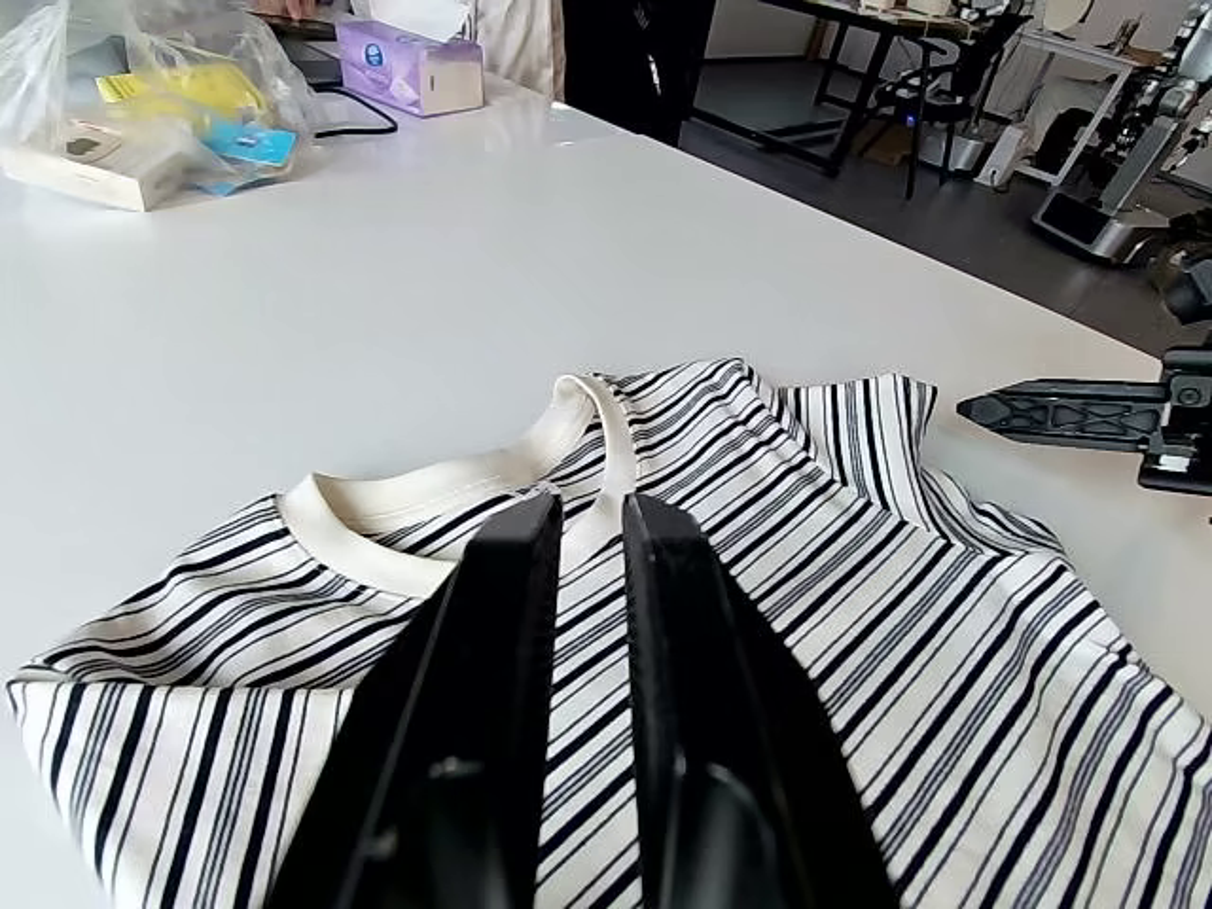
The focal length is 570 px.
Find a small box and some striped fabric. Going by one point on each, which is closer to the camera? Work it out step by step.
Small box: pixel (406, 71), depth ~ 60.2 cm
Striped fabric: pixel (1033, 771), depth ~ 19.3 cm
Depths: 19.3 < 60.2
Closer: striped fabric
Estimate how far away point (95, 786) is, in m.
0.143
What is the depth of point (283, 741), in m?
0.162
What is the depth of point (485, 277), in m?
0.398
